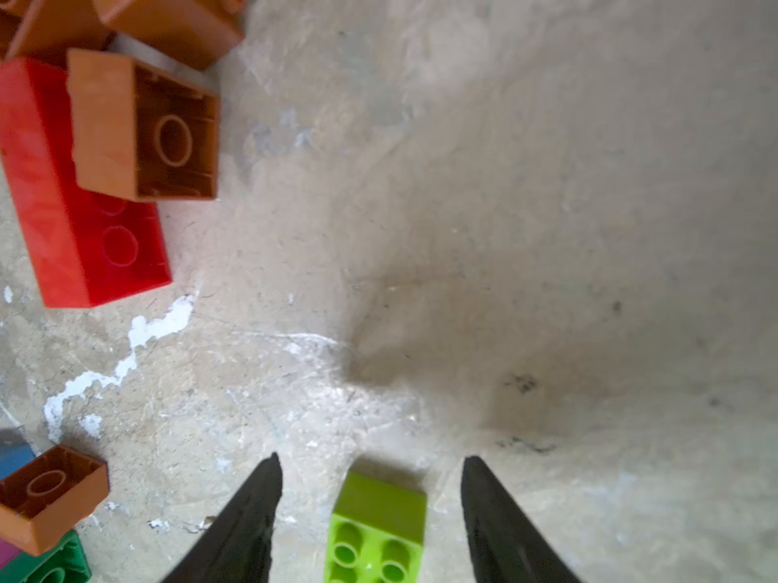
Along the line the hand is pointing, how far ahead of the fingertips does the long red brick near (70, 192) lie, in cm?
The long red brick near (70, 192): 3.2 cm.
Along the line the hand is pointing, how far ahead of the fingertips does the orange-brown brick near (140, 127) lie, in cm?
The orange-brown brick near (140, 127): 3.5 cm.
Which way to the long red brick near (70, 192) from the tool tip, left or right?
I'd say left.
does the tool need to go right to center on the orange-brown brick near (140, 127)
no
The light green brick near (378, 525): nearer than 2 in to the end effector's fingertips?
yes
